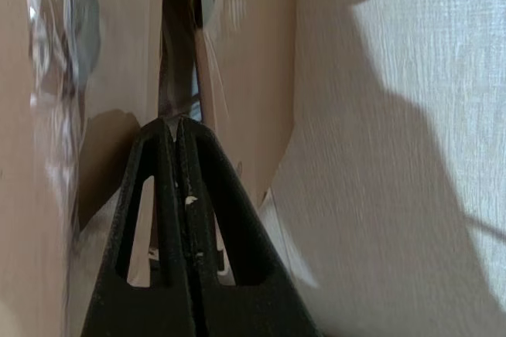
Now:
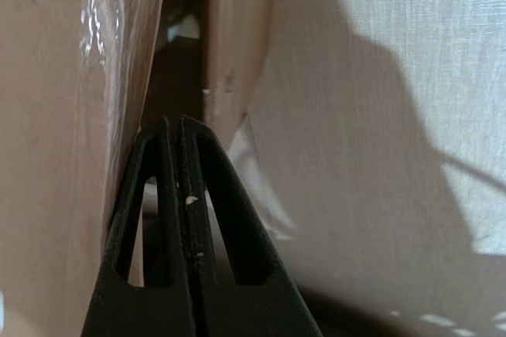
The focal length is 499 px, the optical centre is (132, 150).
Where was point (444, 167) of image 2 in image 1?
[465, 223]
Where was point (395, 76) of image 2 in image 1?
[410, 132]
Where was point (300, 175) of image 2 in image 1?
[319, 223]
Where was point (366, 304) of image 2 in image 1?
out of view
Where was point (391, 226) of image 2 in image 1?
[414, 279]
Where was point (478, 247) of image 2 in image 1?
out of view
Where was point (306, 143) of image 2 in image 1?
[324, 192]
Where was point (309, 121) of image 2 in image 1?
[326, 172]
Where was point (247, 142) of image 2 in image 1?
[266, 189]
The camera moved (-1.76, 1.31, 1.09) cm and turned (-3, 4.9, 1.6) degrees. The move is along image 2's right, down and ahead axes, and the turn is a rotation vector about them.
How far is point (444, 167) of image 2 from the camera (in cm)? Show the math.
In image 1: (465, 223)
Lens distortion: small
Without the rotation = (465, 223) rotated by (3, -4.9, -1.6) degrees = (406, 185)
Parallax in x = 406 - 444 = -38 px
Pixels from centre = 406 - 132 = 274 px
Depth = (focal length · move right - pixels from centre · move ahead) / parallax = (499 · (-1.76) - 274 · 1.09) / (-38) = (-878.24 - 298.66) / (-38) = -1176.9 / (-38) = 31.0 cm
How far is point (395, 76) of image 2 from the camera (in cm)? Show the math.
In image 1: (410, 132)
Lens distortion: small
Without the rotation = (410, 132) rotated by (3, -4.9, -1.6) degrees = (356, 100)
Parallax in x = 356 - 395 = -39 px
Pixels from centre = 356 - 132 = 224 px
Depth = (focal length · move right - pixels from centre · move ahead) / parallax = (499 · (-1.76) - 224 · 1.09) / (-39) = (-878.24 - 244.16) / (-39) = -1122.4 / (-39) = 28.8 cm
